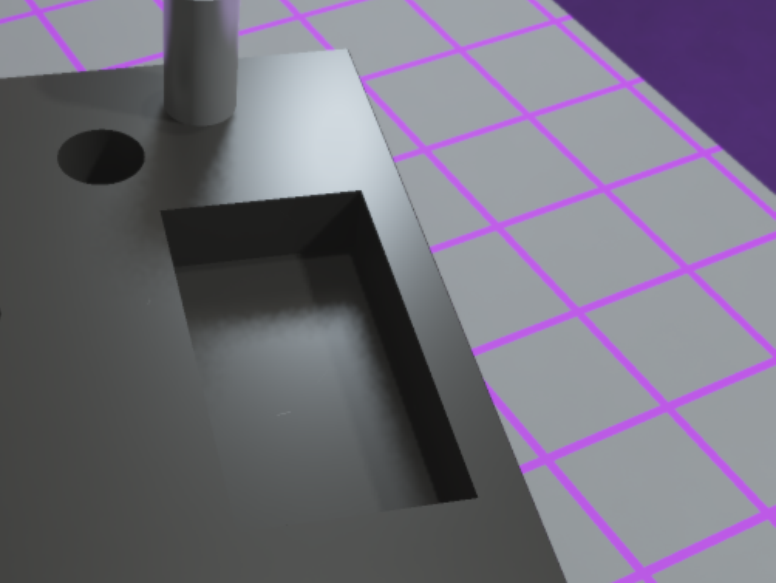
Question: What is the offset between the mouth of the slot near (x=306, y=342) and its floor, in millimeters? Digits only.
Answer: 18

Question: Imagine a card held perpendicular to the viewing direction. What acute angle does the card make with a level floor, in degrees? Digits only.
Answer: 46

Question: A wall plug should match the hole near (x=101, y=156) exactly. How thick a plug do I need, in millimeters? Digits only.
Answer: 21

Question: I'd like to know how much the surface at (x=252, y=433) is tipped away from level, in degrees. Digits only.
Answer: 0

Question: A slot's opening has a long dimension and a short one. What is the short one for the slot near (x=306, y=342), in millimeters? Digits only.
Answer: 48

